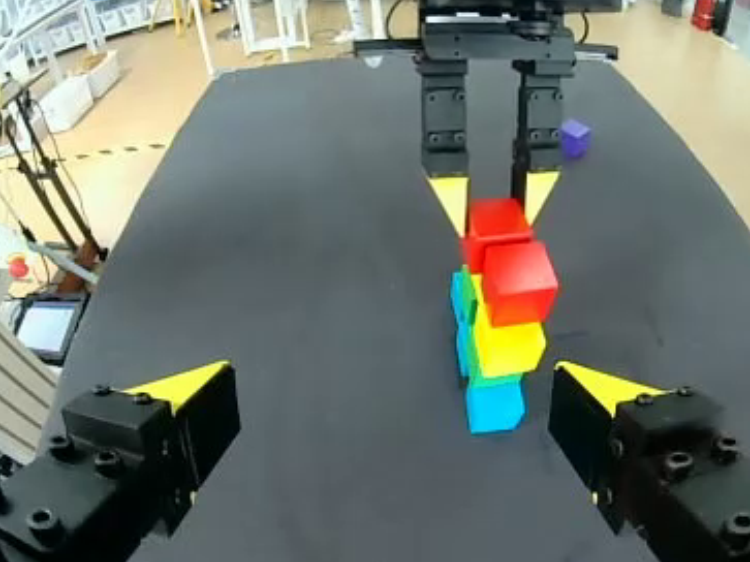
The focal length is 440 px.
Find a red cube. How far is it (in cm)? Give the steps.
Location: (517, 273)
Edges: (516, 245), (522, 323)
Span in the image = sqrt((522 - 516)^2 + (323 - 245)^2) = 78 px
Physical span ≈ 3.9 cm
Depth = focal length * physical span / span in the image = 440 * 3.9 / 78 = 22.0 cm
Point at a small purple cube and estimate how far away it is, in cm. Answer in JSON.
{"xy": [573, 129], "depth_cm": 46.5}
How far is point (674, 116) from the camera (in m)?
2.101
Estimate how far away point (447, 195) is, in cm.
22.3
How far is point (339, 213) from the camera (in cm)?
41.0
